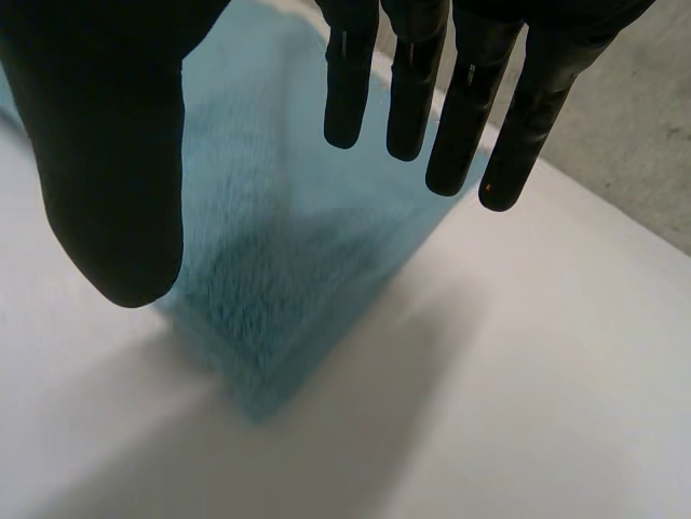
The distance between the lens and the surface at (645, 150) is 0.53 m.
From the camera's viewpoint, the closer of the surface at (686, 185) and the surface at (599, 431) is the surface at (599, 431).
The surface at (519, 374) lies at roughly 0.23 m from the camera.
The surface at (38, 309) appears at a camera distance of 0.17 m.
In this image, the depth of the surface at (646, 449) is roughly 0.22 m.
